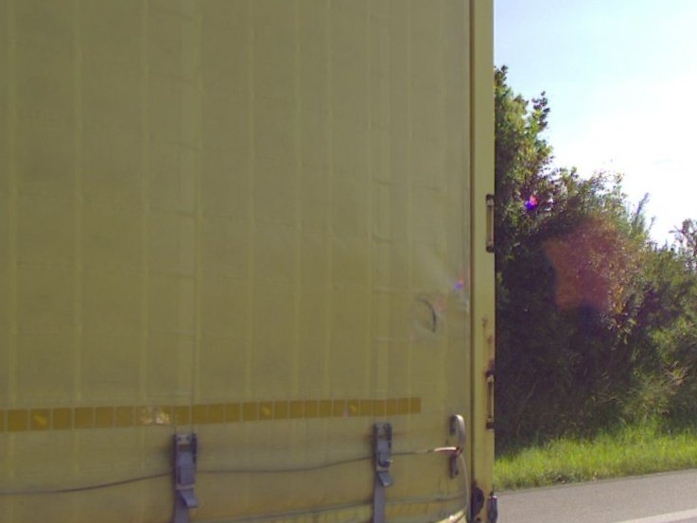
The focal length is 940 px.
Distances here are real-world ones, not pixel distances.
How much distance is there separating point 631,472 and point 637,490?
2282mm

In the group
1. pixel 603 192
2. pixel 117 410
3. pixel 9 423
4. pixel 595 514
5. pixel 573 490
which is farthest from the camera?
pixel 603 192

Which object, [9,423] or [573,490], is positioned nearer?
[9,423]

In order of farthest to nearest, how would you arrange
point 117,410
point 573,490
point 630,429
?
point 630,429, point 573,490, point 117,410

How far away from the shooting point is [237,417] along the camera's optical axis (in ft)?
8.32

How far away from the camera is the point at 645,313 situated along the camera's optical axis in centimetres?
2079

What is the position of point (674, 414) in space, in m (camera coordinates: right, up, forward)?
(7.18, -3.25, 20.24)

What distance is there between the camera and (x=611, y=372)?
2016 cm

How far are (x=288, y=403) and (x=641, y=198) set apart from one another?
1951 centimetres

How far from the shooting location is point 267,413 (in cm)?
256

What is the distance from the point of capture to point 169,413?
2.36 m

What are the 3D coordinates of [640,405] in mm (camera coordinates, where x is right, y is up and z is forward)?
(6255, -2954, 19705)

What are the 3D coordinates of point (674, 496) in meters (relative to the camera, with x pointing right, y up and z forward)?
(3.79, -2.62, 10.57)

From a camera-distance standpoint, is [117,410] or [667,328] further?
[667,328]

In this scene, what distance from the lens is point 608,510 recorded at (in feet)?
31.1

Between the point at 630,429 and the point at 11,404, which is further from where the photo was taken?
the point at 630,429

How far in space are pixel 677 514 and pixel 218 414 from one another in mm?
8346

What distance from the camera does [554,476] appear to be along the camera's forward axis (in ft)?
40.7

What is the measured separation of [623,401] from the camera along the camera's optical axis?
19561 millimetres

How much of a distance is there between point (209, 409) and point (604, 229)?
15386 millimetres

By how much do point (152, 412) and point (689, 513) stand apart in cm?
840

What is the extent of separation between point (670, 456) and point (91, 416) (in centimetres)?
1393

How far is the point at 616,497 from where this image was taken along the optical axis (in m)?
10.4
